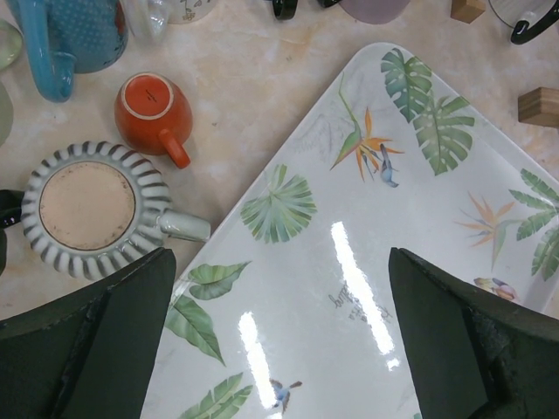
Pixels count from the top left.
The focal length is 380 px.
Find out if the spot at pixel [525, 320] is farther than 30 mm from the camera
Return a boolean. True
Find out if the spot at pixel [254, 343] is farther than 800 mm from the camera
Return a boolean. False
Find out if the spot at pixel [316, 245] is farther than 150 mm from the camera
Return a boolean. True
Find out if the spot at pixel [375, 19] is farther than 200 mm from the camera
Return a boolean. True
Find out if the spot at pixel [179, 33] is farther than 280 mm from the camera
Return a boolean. True
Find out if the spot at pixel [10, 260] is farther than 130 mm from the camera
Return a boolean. True
